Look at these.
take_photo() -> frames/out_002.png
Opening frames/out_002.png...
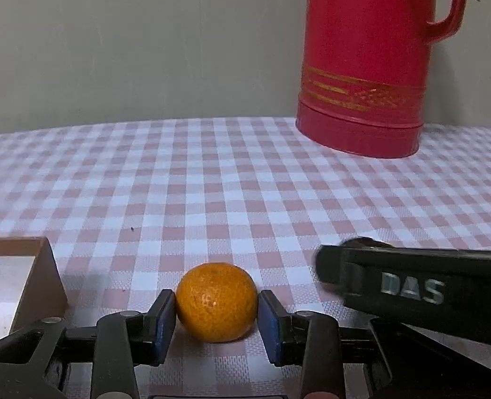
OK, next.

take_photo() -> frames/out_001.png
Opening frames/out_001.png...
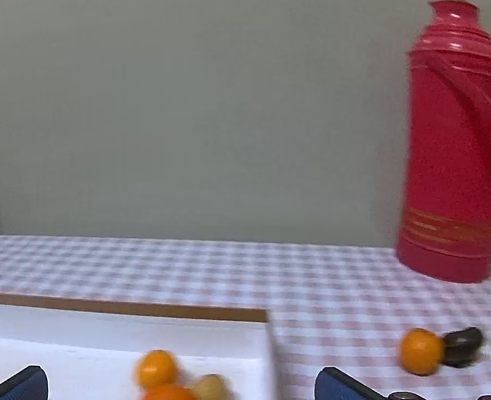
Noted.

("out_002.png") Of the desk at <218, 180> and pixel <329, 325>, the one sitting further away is the desk at <218, 180>.
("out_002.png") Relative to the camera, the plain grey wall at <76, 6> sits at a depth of 35.6cm.
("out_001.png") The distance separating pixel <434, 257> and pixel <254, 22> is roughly 40.6cm.
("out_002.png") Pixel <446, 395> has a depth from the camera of 5.7cm.
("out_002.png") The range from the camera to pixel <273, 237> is 22.8cm.
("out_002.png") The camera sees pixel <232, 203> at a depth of 26.1cm.
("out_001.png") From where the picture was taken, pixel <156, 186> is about 61.7cm away.
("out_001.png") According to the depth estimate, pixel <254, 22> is 56.5cm from the camera.
